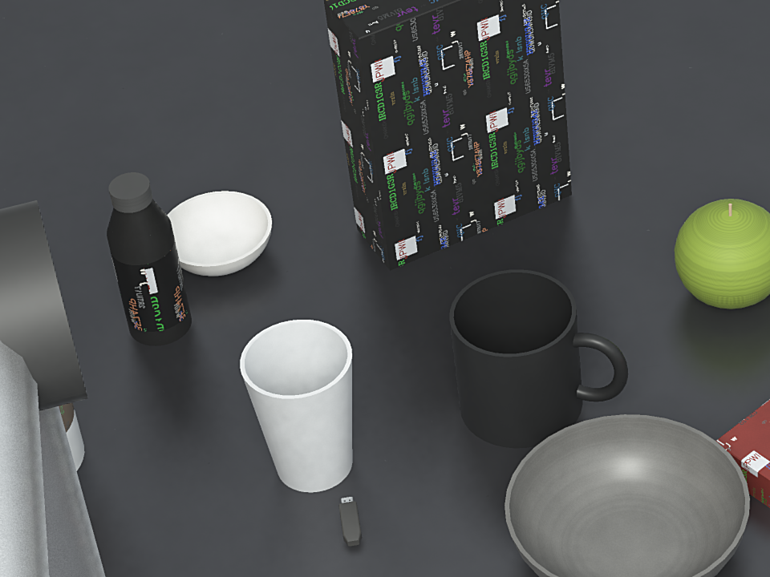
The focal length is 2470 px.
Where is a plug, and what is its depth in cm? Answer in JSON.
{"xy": [350, 522], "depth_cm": 170.0}
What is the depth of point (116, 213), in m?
1.793
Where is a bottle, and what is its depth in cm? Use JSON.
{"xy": [146, 264], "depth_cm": 180.6}
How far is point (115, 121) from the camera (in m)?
2.069
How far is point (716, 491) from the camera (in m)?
1.666
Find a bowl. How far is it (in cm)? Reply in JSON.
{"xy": [220, 232], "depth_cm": 194.5}
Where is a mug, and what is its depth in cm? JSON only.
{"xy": [527, 381], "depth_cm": 170.1}
